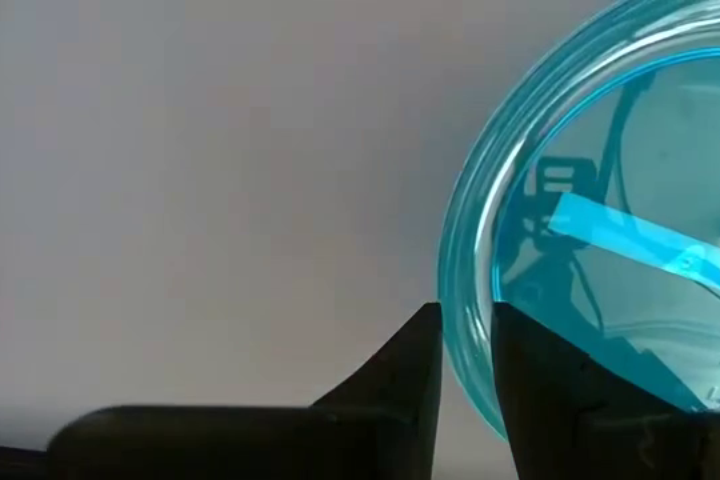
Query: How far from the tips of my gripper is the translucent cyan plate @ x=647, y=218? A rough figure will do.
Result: 7 cm
